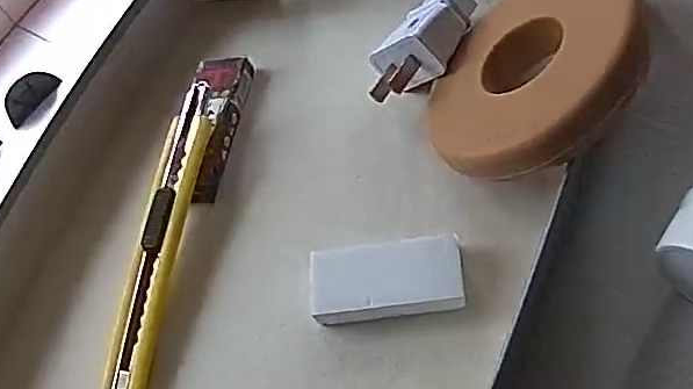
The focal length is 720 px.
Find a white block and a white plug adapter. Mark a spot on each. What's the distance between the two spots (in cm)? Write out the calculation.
White block: at (385, 278), depth ≈ 22.8 cm
White plug adapter: at (420, 45), depth ≈ 24.5 cm
Difference in the image plane ≈ 8.0 cm
Depth difference = 24.5 - 22.8 = 1.7 cm
Total distance = √(difference in the image plane² + depth difference²) = √(8.0² + 1.7²) = 8.2 cm
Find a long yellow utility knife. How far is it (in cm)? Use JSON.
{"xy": [171, 225], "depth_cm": 24.9}
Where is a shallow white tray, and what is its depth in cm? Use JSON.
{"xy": [513, 353], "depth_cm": 20.3}
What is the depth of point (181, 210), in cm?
25.2
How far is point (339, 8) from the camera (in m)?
0.303
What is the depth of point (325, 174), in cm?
26.3
